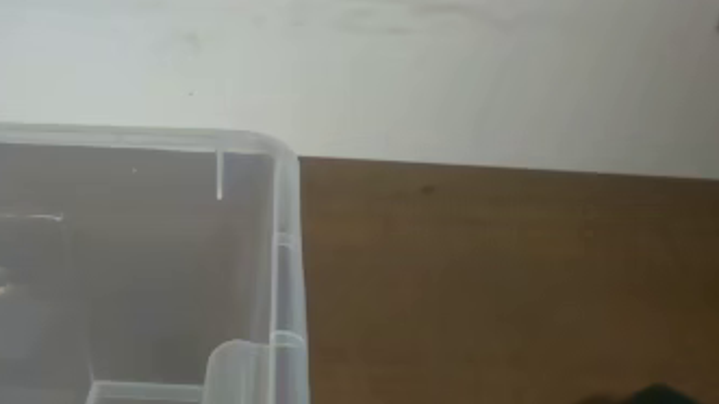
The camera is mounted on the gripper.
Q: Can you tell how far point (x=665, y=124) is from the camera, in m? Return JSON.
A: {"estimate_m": 0.653}
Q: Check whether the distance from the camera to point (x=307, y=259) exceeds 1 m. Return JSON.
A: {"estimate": false}
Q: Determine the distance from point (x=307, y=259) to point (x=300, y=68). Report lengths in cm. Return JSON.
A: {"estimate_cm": 19.8}
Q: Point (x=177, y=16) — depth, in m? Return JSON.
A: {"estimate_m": 0.577}
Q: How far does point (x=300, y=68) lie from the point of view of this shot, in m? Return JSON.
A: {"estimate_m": 0.607}
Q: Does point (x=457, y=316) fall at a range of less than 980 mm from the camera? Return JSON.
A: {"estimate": true}
